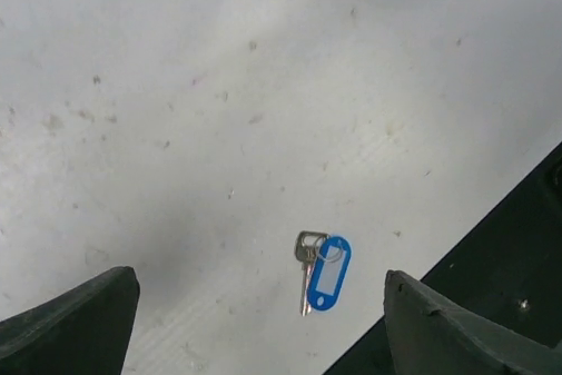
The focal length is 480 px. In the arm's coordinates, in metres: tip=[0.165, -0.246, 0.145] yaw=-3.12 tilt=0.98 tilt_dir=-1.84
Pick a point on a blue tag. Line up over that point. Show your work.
Blue tag: at (332, 262)
Where the gripper would land: (174, 259)
Offset right in the image ≈ 0.100 m
Offset up in the image ≈ -0.002 m
Image right, in the arm's axes = (cos(yaw), sin(yaw)) = (cos(-3.12), sin(-3.12)) = (-1.000, -0.022)
Image up, in the arm's axes = (-sin(yaw), cos(yaw)) = (0.022, -1.000)
Move = offset right × image right + offset up × image up = 0.100 × (-1.000, -0.022) + (-0.002) × (0.022, -1.000) = (-0.100, 0.000) m
Goal = tip + move = (0.165, -0.246) + (-0.100, 0.000) = (0.065, -0.246) m
Length of the move = √((-0.100)² + 0.000²) = 0.100 m
Lined up before moving (within 0.02 m)? 0.100 ≥ 0.02, so no
